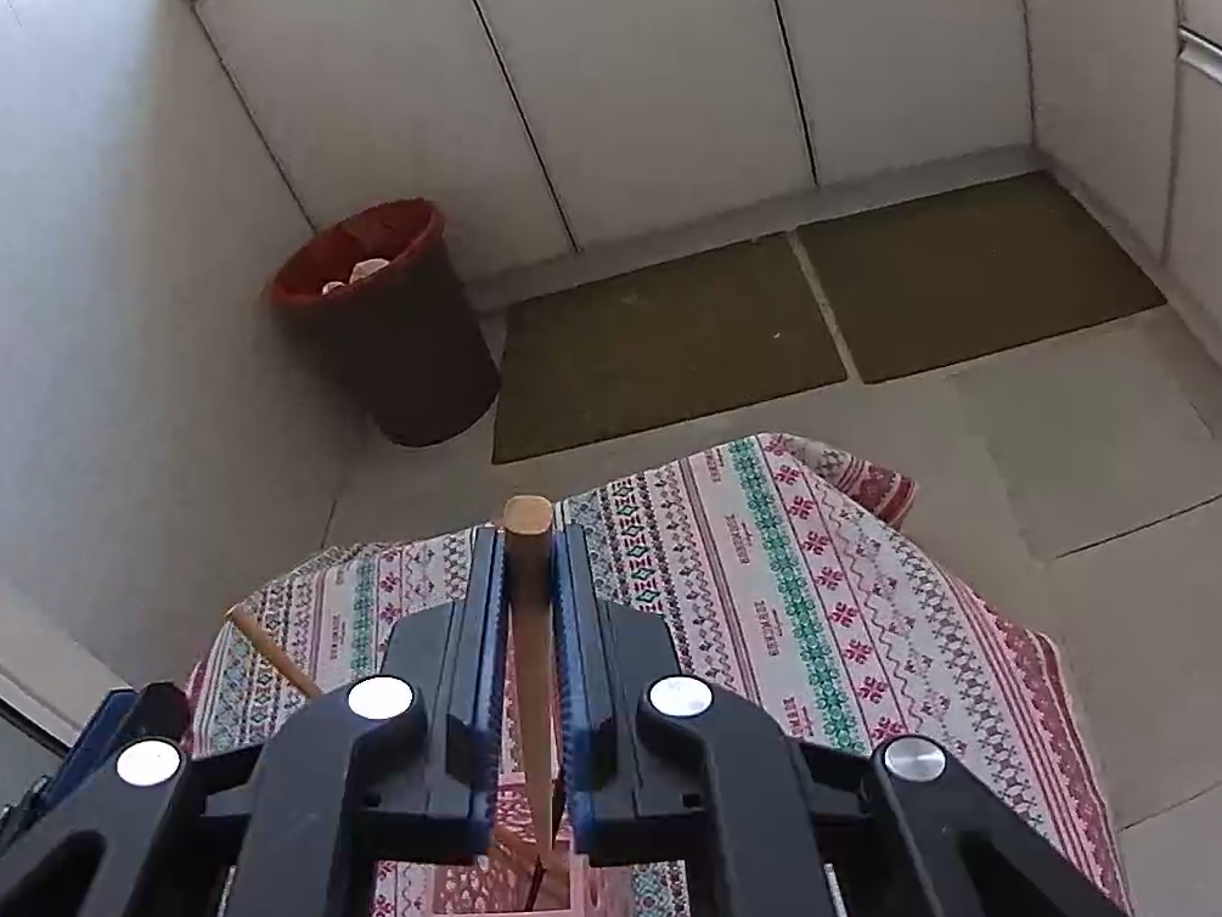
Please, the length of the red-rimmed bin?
370 millimetres
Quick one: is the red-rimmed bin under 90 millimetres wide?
no
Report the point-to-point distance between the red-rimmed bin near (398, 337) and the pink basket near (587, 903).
813 millimetres
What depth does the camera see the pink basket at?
258 millimetres
